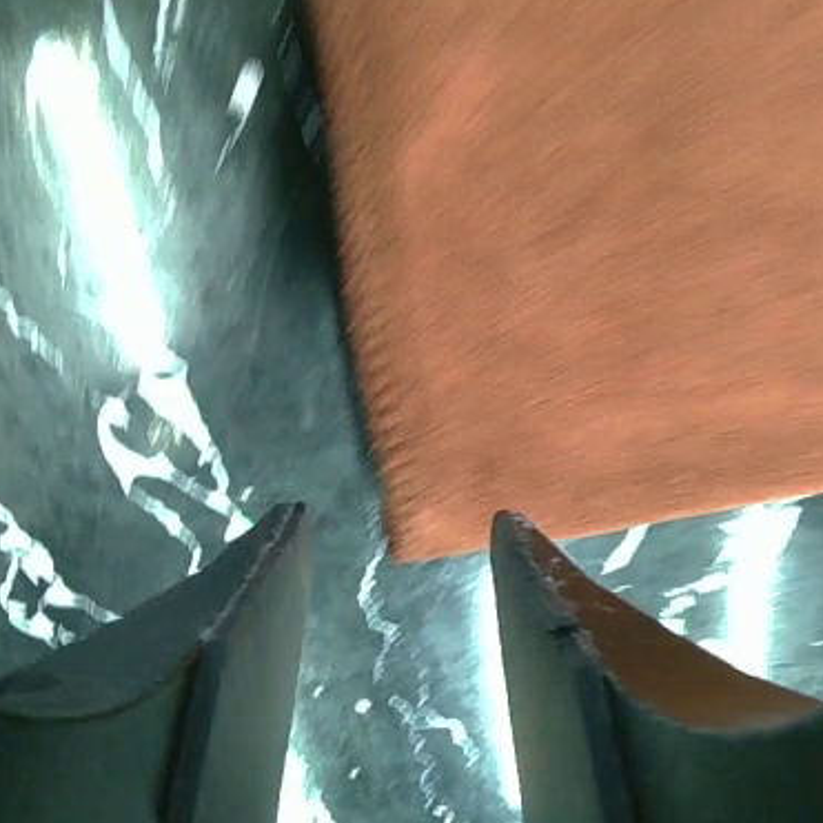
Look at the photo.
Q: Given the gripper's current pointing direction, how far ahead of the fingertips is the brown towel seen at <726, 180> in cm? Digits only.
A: 7
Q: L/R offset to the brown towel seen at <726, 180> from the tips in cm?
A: 7 to the right
